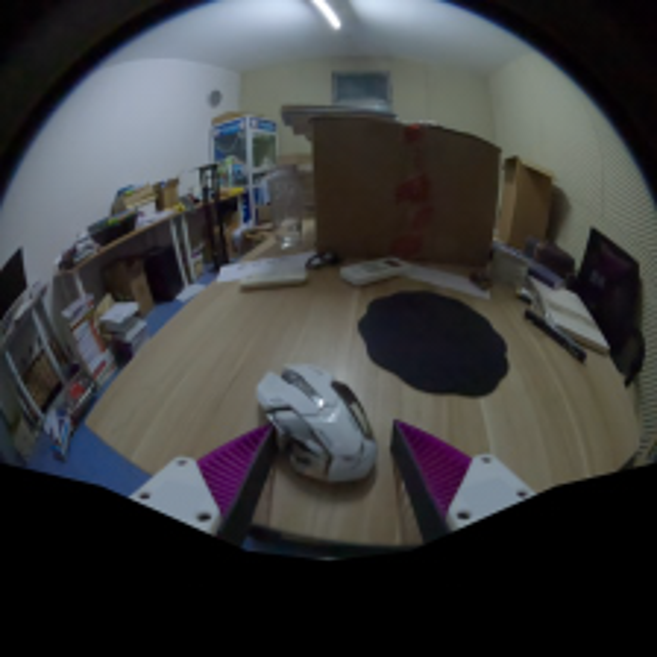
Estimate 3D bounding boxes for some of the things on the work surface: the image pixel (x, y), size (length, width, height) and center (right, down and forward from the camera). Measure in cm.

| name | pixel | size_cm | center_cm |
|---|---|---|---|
| white computer mouse | [327, 435] | [10.1, 6.3, 4.4] | [-0.9, 7.4, 18.5] |

